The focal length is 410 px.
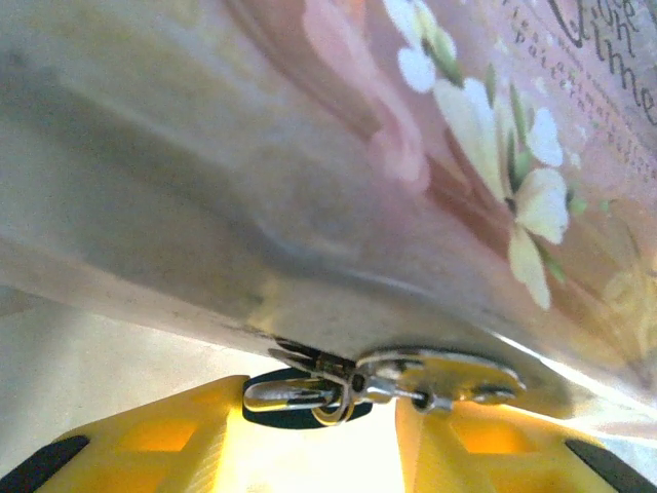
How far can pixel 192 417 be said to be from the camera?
0.235 feet

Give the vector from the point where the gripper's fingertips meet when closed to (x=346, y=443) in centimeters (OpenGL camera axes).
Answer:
(0.7, -2.7, -3.3)

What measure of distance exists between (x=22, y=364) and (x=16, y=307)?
0.01 metres

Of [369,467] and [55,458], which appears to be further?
[369,467]

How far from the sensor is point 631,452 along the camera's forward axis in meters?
0.24

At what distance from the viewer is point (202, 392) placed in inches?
3.21

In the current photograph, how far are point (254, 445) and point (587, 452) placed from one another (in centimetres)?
8.0

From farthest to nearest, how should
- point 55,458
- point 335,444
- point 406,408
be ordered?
point 335,444, point 406,408, point 55,458

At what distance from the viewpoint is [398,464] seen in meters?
0.14

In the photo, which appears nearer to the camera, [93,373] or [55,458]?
[55,458]

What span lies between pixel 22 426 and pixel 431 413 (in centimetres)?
8.1

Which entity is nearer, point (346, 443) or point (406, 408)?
point (406, 408)

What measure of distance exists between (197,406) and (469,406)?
2.01 inches

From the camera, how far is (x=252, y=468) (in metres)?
0.11

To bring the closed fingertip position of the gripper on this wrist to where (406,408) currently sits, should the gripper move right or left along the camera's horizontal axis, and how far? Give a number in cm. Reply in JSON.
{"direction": "right", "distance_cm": 1.7}

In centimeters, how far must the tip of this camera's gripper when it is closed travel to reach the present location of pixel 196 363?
3.5

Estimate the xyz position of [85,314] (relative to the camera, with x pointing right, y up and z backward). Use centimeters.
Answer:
(-5.4, -1.5, -9.2)

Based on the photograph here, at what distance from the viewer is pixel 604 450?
0.06m

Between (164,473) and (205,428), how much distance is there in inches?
0.42

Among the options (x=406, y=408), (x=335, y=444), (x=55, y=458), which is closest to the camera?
(x=55, y=458)

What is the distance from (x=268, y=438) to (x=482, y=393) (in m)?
0.07

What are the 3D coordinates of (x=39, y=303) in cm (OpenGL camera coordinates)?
(-6.2, -1.2, -8.8)

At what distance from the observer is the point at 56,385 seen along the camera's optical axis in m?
0.09

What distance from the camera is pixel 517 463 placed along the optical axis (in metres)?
0.06

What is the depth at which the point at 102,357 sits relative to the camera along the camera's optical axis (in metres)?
0.09

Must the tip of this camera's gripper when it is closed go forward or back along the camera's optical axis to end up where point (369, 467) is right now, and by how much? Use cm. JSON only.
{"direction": "forward", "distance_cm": 3.4}

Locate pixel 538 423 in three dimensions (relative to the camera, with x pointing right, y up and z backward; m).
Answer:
(0.038, -0.030, -0.069)
